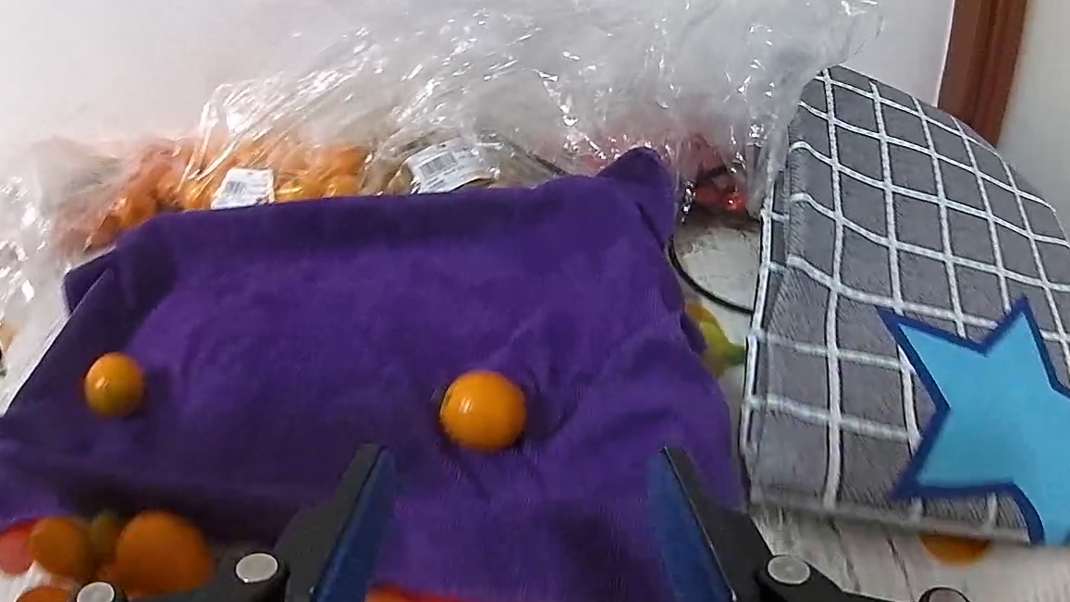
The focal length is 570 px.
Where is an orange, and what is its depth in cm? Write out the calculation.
Location: (482, 412)
Endpoints: (444, 397), (524, 424)
Size in pixels = sqrt((524 - 444)^2 + (424 - 397)^2) = 84 px
Actual size ≈ 3.4 cm
Depth = focal length * actual size / size in pixels = 570 * 3.4 / 84 = 23.1 cm
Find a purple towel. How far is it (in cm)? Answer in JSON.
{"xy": [291, 333], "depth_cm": 29.3}
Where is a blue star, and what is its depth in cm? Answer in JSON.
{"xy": [985, 387], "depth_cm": 20.7}
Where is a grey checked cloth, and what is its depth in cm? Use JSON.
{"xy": [892, 208], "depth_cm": 28.3}
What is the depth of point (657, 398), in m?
0.21
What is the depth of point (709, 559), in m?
0.08
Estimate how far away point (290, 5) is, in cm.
37.1
